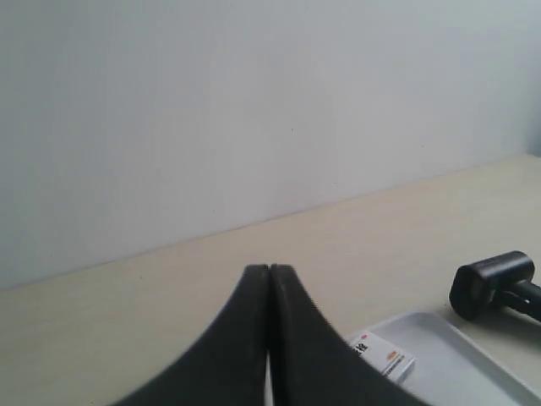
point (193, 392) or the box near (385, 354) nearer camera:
Point (193, 392)
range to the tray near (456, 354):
448 mm
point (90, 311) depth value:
560 mm
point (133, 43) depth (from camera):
554 mm
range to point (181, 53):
584 mm
